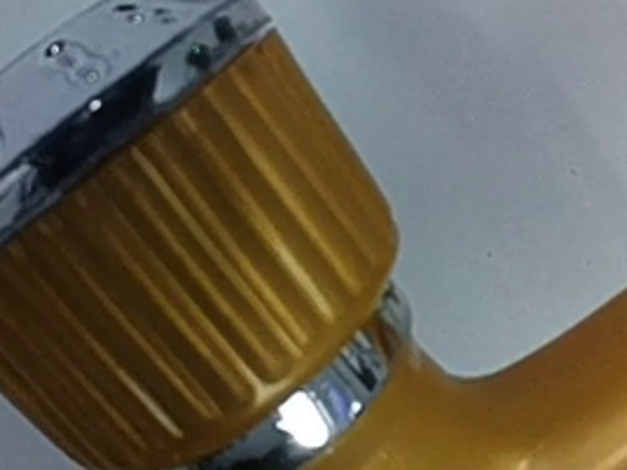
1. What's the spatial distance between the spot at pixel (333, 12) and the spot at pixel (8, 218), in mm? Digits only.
315
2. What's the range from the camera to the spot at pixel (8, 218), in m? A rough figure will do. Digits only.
0.05
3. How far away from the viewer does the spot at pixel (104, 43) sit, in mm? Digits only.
59
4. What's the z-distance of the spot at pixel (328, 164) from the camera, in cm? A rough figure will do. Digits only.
6
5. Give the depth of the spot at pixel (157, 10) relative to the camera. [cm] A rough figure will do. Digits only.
6
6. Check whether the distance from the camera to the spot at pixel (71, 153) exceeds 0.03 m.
Yes
